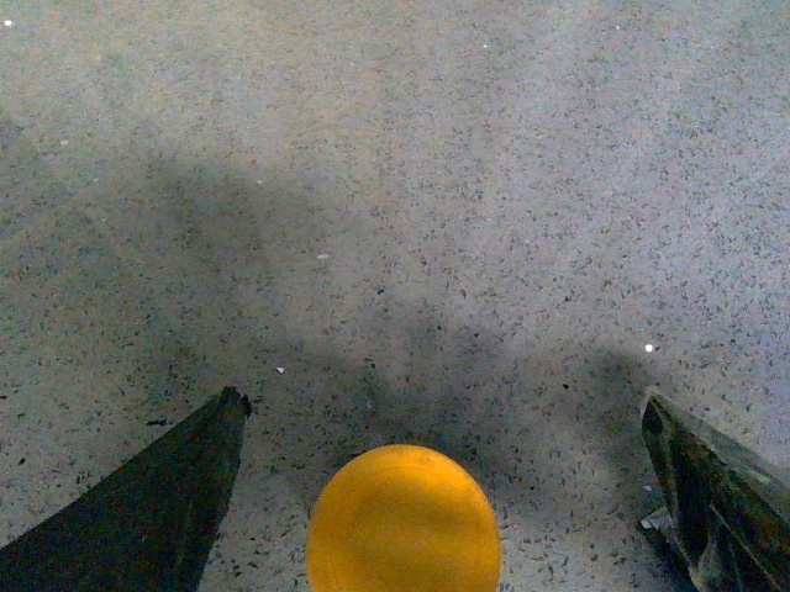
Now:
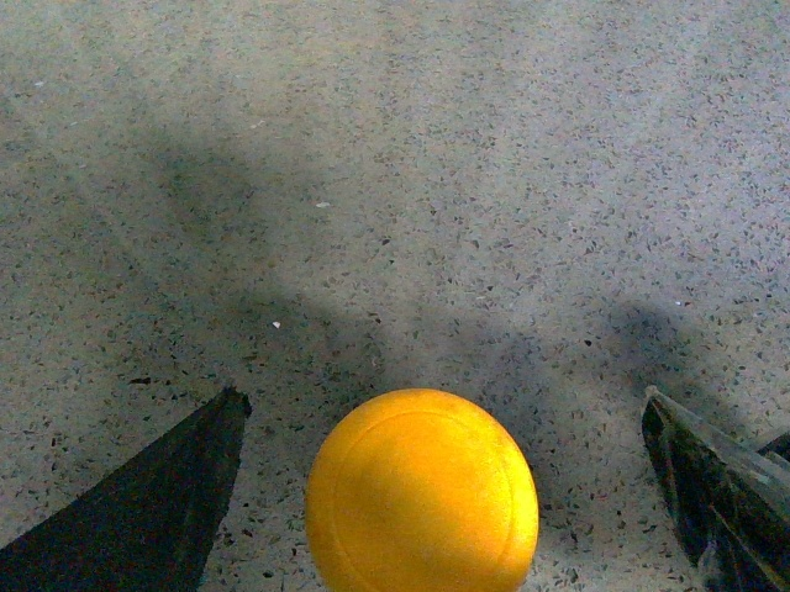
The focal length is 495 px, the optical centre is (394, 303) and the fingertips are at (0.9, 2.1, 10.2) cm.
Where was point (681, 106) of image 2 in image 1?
[655, 160]
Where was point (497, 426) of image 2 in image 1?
[466, 476]
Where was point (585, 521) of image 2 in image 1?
[561, 553]
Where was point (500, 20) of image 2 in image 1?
[488, 78]
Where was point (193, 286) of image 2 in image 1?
[204, 334]
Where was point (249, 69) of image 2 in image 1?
[256, 127]
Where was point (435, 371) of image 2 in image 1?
[424, 414]
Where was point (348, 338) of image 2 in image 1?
[346, 382]
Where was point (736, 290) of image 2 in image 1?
[703, 335]
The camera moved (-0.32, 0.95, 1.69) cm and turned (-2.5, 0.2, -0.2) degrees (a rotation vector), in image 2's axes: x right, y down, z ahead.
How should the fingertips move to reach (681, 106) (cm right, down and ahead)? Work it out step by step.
Same point in image 1: (655, 160)
Lens distortion: small
Without the rotation = (655, 160) rotated by (2.5, -0.2, 0.2) degrees = (657, 138)
Shift in y = 138 - 106 = 32 px
Pixels from centre = 138 - 303 = -165 px
Depth = (focal length · move down - pixels from centre · move ahead) / shift = (495 · 0.95 - (-165) · 1.69) / 32 = (470.25 - (-278.85)) / 32 = 749.1 / 32 = 23.4 cm
Right of the camera ≈ 13.8 cm
Down from the camera ≈ -9.4 cm
Offset = (right, down, depth) - fingertips = (13.8, -9.4, 23.4) - (0.9, 2.1, 10.2) = (12.9, -11.5, 13.2) cm
Would the fingertips close on that exact spot? no
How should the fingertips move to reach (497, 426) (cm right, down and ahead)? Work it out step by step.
Same point in image 1: (466, 476)
Lens distortion: small
Without the rotation = (466, 476) rotated by (2.5, -0.2, 0.2) degrees = (463, 452)
Shift in x = 463 - 497 = -34 px
Pixels from centre = 463 - 394 = 69 px
Depth = (focal length · move right - pixels from centre · move ahead) / shift = (495 · (-0.32) - 69 · 1.69) / (-34) = (-158.4 - 116.61) / (-34) = -275.01 / (-34) = 8.1 cm
Right of the camera = (x - centre x) · depth / focal length = (497 - 394) · 8.1 / 495 = 1.7 cm
Down from the camera = (y - centre y) · depth / focal length = (426 - 303) · 8.1 / 495 = 2.0 cm
Offset = (right, down, depth) - fingertips = (1.7, 2.0, 8.1) - (0.9, 2.1, 10.2) = (0.8, -0.1, -2.1) cm
Would the fingertips close on that exact spot? maybe
